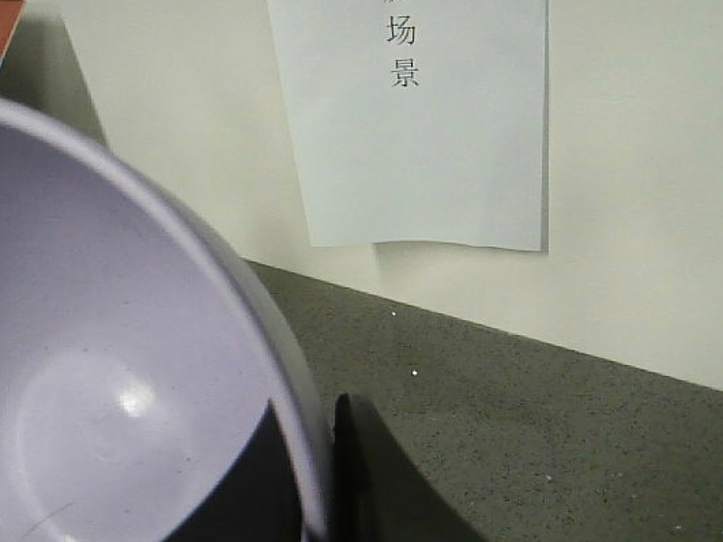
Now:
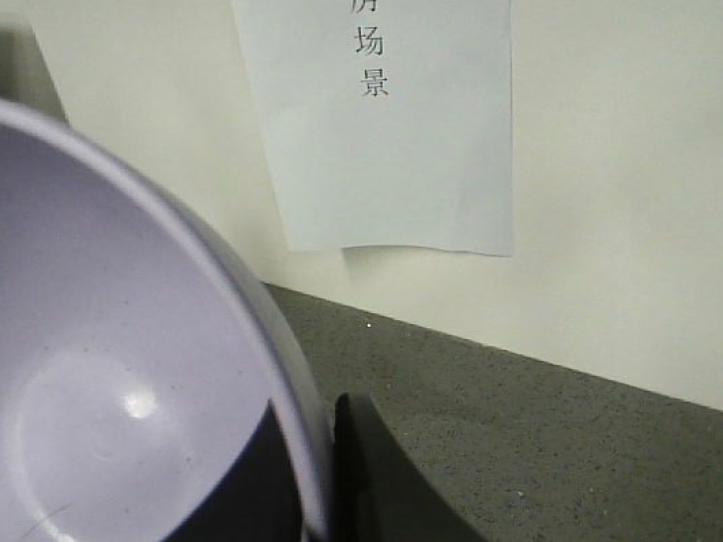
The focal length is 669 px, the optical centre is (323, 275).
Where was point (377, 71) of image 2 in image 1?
[408, 61]
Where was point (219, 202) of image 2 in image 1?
[246, 192]
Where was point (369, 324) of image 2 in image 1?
[394, 313]
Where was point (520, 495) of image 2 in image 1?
[549, 479]
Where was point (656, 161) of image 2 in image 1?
[689, 148]
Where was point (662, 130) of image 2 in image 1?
[695, 116]
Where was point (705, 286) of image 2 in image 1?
out of view
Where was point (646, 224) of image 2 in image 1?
[677, 211]
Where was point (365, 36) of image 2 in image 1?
[397, 25]
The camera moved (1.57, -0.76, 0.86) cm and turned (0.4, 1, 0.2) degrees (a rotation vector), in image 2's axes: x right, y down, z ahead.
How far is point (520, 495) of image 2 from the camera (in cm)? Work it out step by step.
In image 1: (549, 479)
Lens distortion: small
With the camera's turn undone = (549, 479) rotated by (-0.4, -1, -0.2) degrees = (537, 482)
Shift in x = 537 − 520 = 17 px
Pixels from centre = 537 − 323 = 214 px
Depth = (focal length × move right − pixels from centre × move ahead) / shift = (669 × 1.57 − 214 × 0.86) / 17 = (1050.33 − 184.04) / 17 = 866.29 / 17 = 51.0 cm
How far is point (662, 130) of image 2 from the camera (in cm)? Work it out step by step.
In image 1: (695, 116)
Lens distortion: small
With the camera's turn undone = (695, 116) rotated by (-0.4, -1, -0.2) degrees = (679, 121)
Shift in x = 679 − 662 = 17 px
Pixels from centre = 679 − 323 = 356 px
Depth = (focal length × move right − pixels from centre × move ahead) / shift = (669 × 1.57 − 356 × 0.86) / 17 = (1050.33 − 306.16) / 17 = 744.17 / 17 = 43.8 cm
